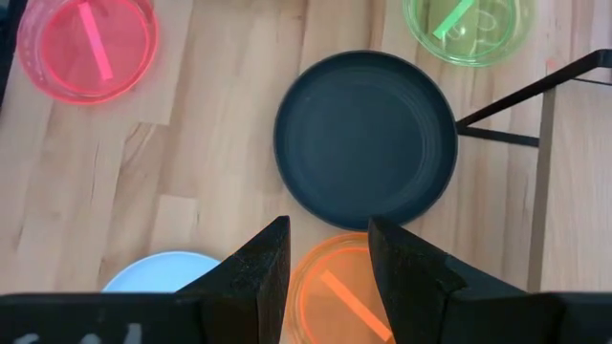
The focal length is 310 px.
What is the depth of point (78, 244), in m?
0.340
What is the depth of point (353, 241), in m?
0.345
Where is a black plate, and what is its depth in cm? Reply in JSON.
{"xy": [366, 132], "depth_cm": 35.1}
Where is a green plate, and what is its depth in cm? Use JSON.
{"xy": [472, 32], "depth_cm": 37.5}
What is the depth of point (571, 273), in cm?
19.9
